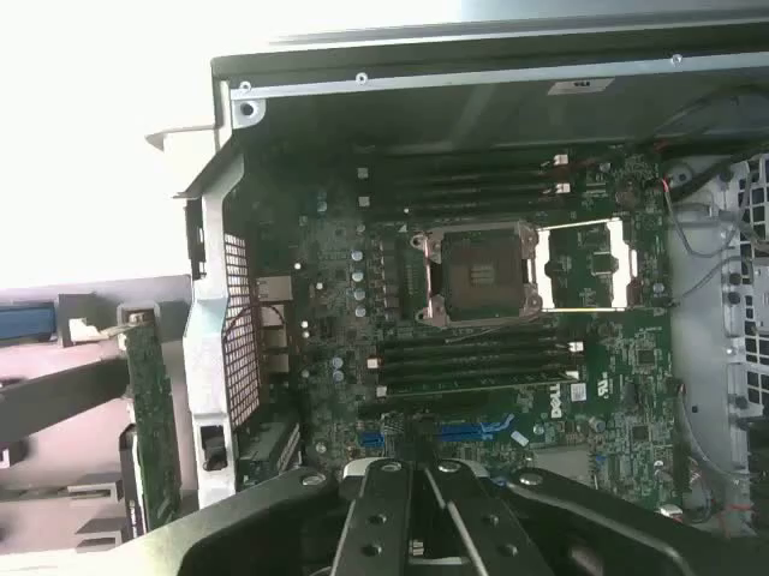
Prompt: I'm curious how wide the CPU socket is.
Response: About 7.9 cm

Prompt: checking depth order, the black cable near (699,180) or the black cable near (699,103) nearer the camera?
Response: The black cable near (699,103)

